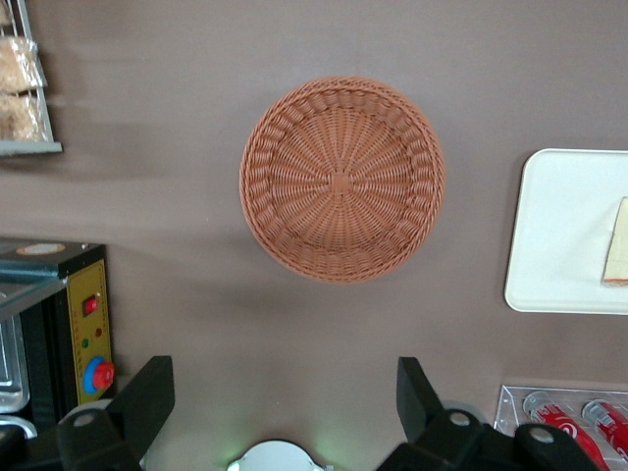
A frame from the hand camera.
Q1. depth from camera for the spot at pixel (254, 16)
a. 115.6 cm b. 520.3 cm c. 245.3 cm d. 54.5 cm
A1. d.

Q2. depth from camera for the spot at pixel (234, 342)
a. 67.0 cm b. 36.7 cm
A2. a.

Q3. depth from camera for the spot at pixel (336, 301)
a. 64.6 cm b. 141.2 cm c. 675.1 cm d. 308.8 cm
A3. a.

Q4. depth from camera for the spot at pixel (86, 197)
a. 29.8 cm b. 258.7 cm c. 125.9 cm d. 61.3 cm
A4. d.

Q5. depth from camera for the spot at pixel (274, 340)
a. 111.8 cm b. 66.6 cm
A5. b.

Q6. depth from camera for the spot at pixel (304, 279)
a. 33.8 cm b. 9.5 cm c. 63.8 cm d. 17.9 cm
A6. c.

